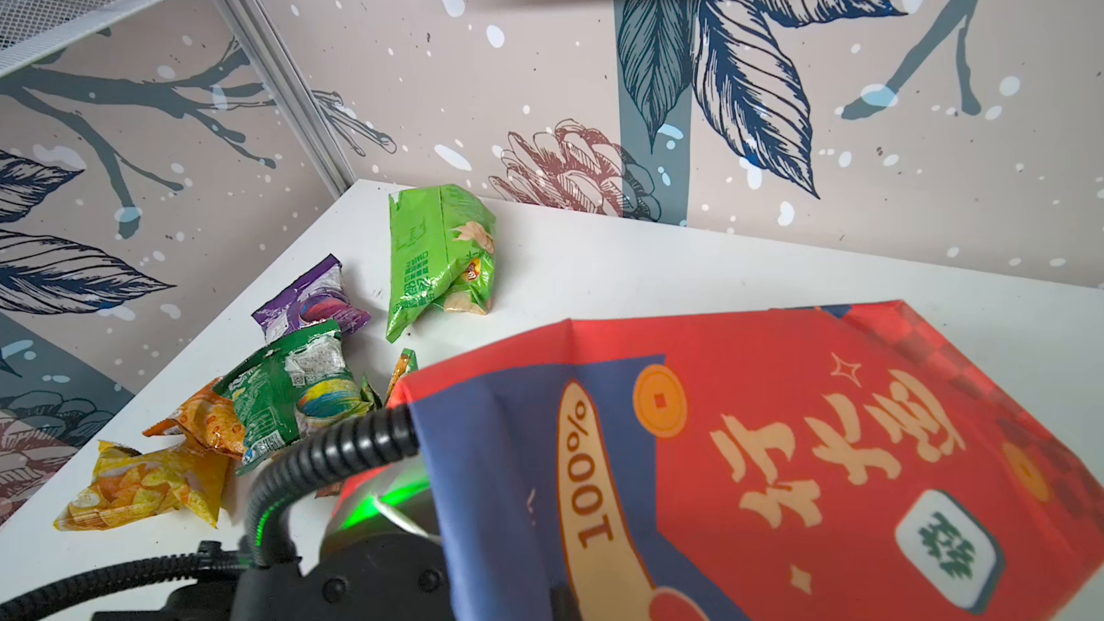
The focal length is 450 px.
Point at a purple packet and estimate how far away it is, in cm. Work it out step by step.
Position in the image: (312, 302)
Opposite edges: (266, 337), (344, 292)
Apparent size = √((344 − 266)² + (337 − 292)²) = 90 px
True size ≈ 11.3 cm
Distance from the camera = focal length × true size ÷ apparent size = 450 × 11.3 ÷ 90 = 56.5 cm
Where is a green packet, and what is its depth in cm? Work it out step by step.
Position in the image: (441, 221)
Opposite edges: (391, 262), (494, 265)
Apparent size = √((494 − 391)² + (265 − 262)²) = 103 px
True size ≈ 12.7 cm
Distance from the camera = focal length × true size ÷ apparent size = 450 × 12.7 ÷ 103 = 55.5 cm
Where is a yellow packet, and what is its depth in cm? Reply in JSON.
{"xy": [144, 485], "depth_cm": 40.7}
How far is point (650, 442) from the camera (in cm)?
13.2
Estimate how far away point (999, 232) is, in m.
0.435
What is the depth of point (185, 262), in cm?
67.1
